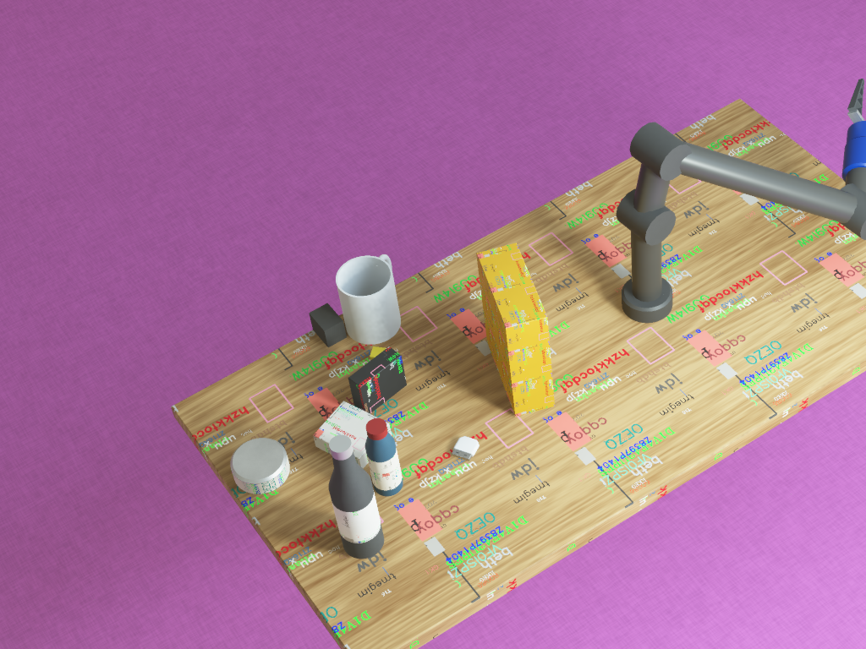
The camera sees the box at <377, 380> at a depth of 2.54 m.
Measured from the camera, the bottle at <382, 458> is 2.40 m away.
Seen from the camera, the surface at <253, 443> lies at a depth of 2.52 m.
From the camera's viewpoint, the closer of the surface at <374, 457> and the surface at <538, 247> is the surface at <374, 457>.
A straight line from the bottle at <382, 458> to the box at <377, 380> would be 0.18 m long.
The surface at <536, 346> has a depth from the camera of 2.44 m.
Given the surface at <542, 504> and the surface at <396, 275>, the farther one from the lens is the surface at <396, 275>.
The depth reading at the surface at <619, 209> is 2.51 m.
